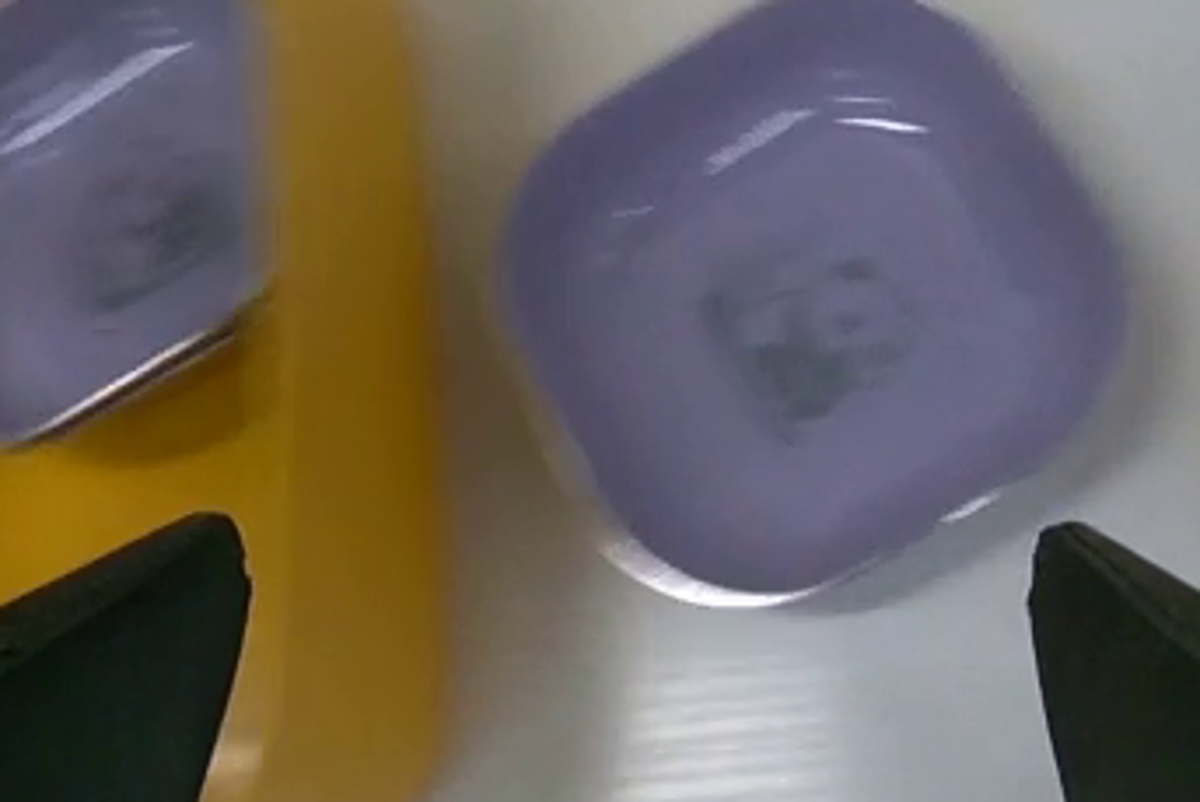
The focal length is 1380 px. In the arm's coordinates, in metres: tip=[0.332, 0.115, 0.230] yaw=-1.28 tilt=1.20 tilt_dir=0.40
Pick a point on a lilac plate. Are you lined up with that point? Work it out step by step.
Lilac plate: pixel (802, 288)
Where the gripper would land, going straight down: (897, 702)
Gap right in the picture ≈ -0.020 m
Gap up in the picture ≈ 0.108 m
Picture right, in the arm's axes = (cos(yaw), sin(yaw)) = (cos(-1.28), sin(-1.28)) = (0.287, -0.958)
Picture up, in the arm's axes = (-sin(yaw), cos(yaw)) = (0.958, 0.287)
Move = gap right × picture right + gap up × picture up = -0.020 × (0.287, -0.958) + 0.108 × (0.958, 0.287) = (0.098, 0.050) m
New position = tip + move = (0.332, 0.115) + (0.098, 0.050) = (0.430, 0.165) m
Distance to move = √(0.098² + 0.050²) = 0.110 m
Lined up (within 0.02 m)? 0.110 ≥ 0.02, so no
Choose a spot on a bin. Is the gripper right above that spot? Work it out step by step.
Bin: pixel (348, 316)
Where the gripper would land, going straight down: (897, 702)
Gap right in the picture ≈ -0.111 m
Gap up in the picture ≈ 0.082 m
Picture right, in the arm's axes = (cos(yaw), sin(yaw)) = (cos(-1.28), sin(-1.28)) = (0.287, -0.958)
Picture up, in the arm's axes = (-sin(yaw), cos(yaw)) = (0.958, 0.287)
Move = gap right × picture right + gap up × picture up = -0.111 × (0.287, -0.958) + 0.082 × (0.958, 0.287) = (0.047, 0.130) m
New position = tip + move = (0.332, 0.115) + (0.047, 0.130) = (0.379, 0.245) m
Distance to move = √(0.047² + 0.130²) = 0.138 m
Lined up (within 0.02 m)? 0.138 ≥ 0.02, so no
